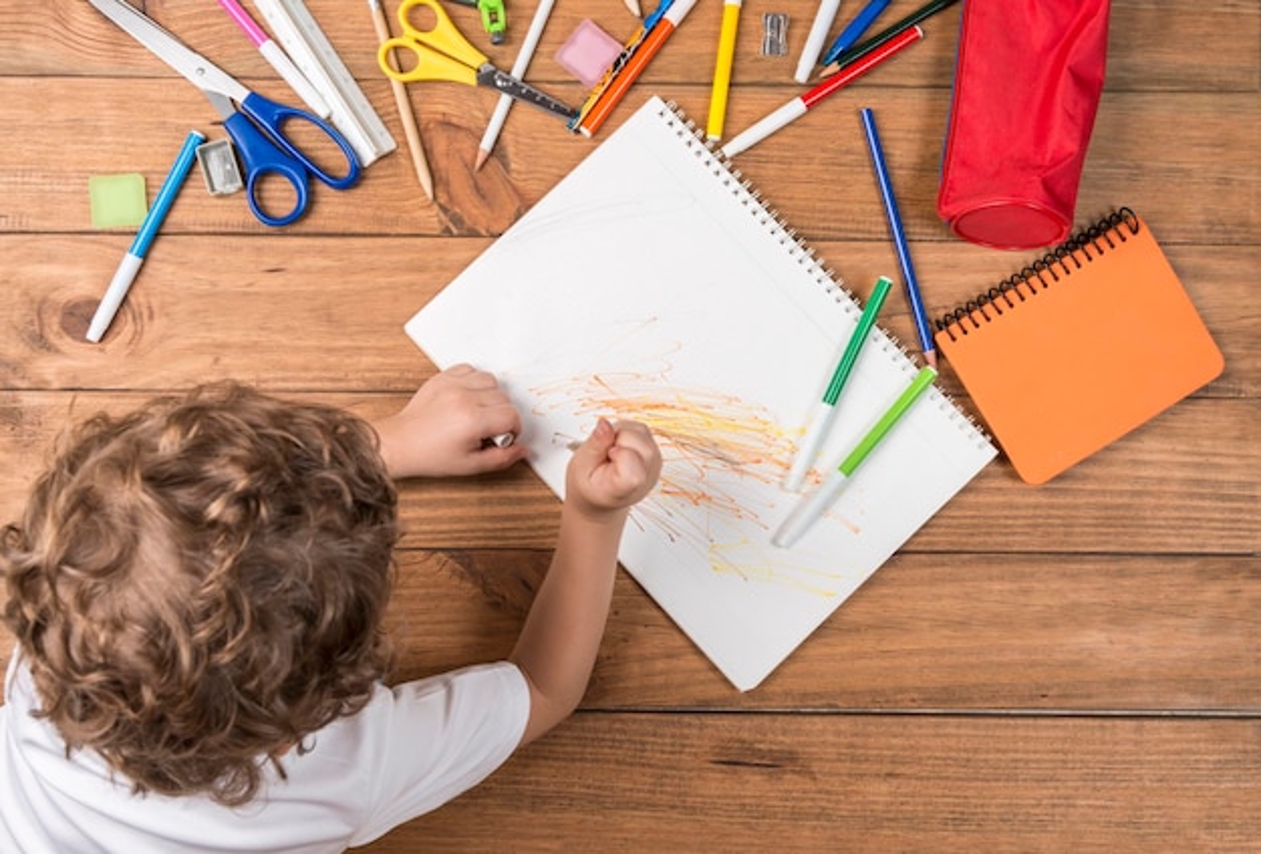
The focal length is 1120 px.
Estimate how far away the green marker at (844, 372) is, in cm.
74.0
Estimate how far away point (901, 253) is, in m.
0.762
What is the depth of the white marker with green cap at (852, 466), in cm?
73.6
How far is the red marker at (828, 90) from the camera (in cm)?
76.6
